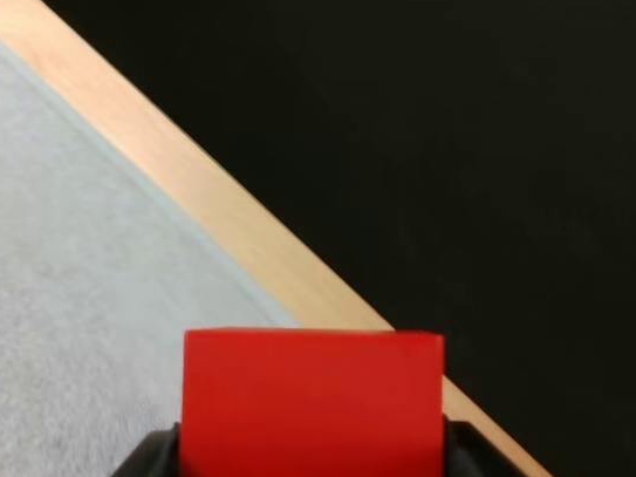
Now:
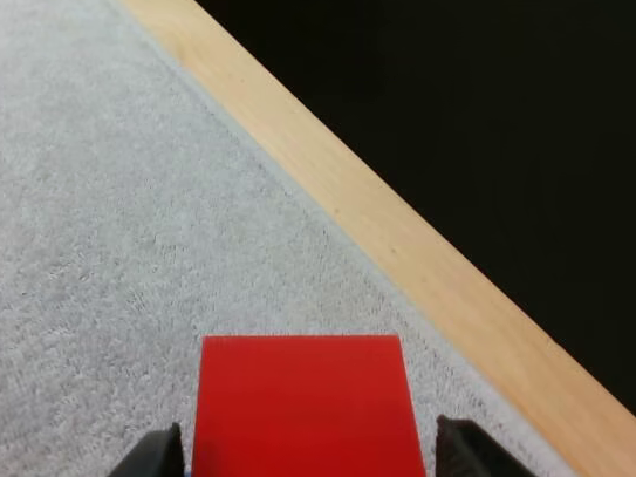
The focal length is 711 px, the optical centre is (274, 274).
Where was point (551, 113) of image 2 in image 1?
[370, 96]
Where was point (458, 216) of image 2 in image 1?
[302, 205]
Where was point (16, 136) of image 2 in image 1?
out of view
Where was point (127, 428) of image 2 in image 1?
[61, 438]
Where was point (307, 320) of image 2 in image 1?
[191, 324]
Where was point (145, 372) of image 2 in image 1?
[68, 389]
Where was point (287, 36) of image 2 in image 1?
[136, 34]
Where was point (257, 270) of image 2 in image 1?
[144, 284]
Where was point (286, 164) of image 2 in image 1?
[154, 177]
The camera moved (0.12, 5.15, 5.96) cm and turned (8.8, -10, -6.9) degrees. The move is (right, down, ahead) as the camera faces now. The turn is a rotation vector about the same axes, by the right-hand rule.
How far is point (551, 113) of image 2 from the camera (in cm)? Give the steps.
Same point in image 1: (370, 96)
Lens distortion: small
Corrected for the turn = (370, 96) rotated by (-8.8, 10, 6.9) degrees = (511, 224)
Disparity in y = 224 - 113 = 111 px
Pixels from centre = 224 - 274 = -50 px
Depth = (focal length * move down - pixels from centre * move ahead) / disparity = (711 * 5.15 - (-50) * 5.96) / 111 = (3661.65 - (-298)) / 111 = 3959.65 / 111 = 35.7 cm
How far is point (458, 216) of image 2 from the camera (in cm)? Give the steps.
Same point in image 1: (302, 205)
Lens distortion: small
Corrected for the turn = (302, 205) rotated by (-8.8, 10, 6.9) degrees = (430, 326)
Disparity in y = 326 - 216 = 110 px
Pixels from centre = 326 - 274 = 52 px
Depth = (focal length * move down - pixels from centre * move ahead) / disparity = (711 * 5.15 - 52 * 5.96) / 110 = (3661.65 - 309.92) / 110 = 3351.73 / 110 = 30.5 cm
